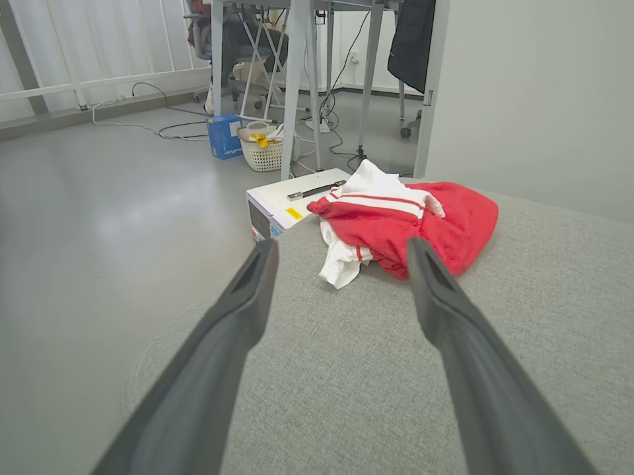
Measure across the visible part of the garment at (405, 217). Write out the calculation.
Actual span ~ 18.9 cm
Edge pixels: (321, 227), (496, 208)
Span in the image = sqrt((496 - 321)**2 + (227 - 208)**2) = 176 px
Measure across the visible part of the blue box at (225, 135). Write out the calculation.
Actual span ~ 18.5 cm
Edge pixels: (222, 115), (229, 157)
Span in the image = sqrt((229 - 222)**2 + (157 - 115)**2) = 43 px
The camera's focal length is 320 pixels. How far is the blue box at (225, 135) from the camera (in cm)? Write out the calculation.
Depth = focal length * actual span / span in the image = 320 * 18.5 / 43 = 137.7 cm
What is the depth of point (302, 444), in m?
0.189
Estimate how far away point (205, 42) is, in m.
1.986
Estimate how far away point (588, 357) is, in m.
0.220
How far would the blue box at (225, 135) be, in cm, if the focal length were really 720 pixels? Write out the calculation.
Depth = focal length * actual span / span in the image = 720 * 18.5 / 43 = 309.8 cm
